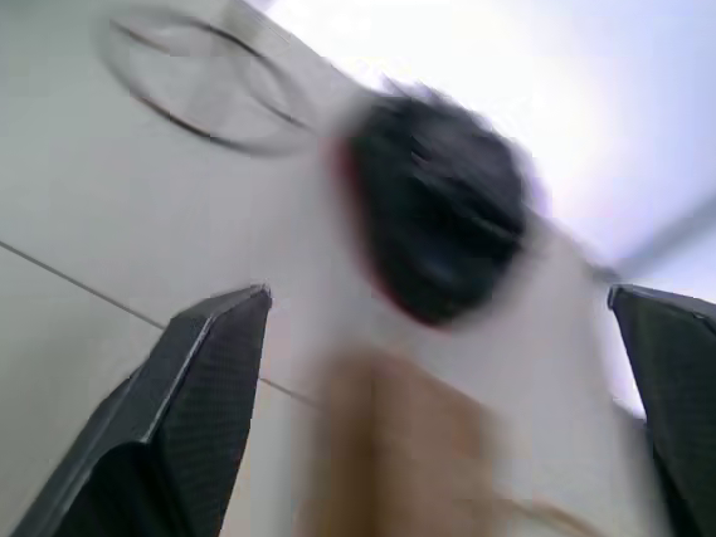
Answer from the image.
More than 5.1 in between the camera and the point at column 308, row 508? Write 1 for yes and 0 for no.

1

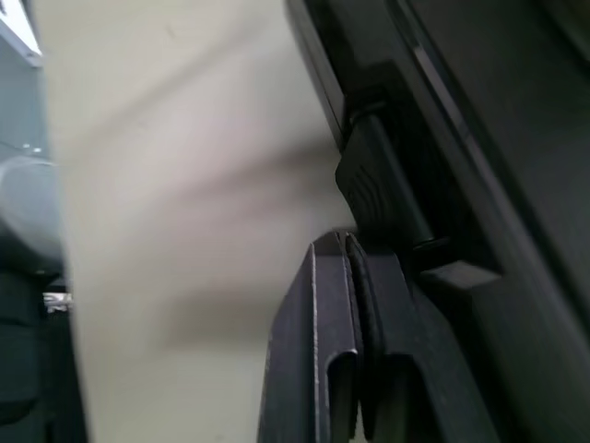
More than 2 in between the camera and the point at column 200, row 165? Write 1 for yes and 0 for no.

1

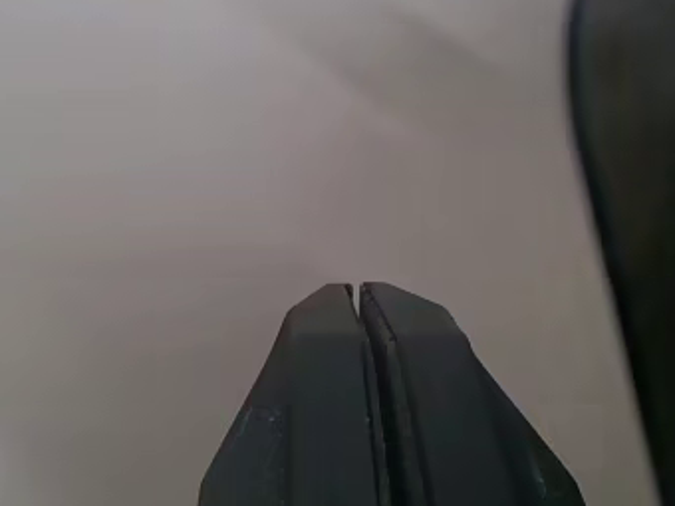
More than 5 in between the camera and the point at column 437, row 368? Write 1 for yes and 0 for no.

0

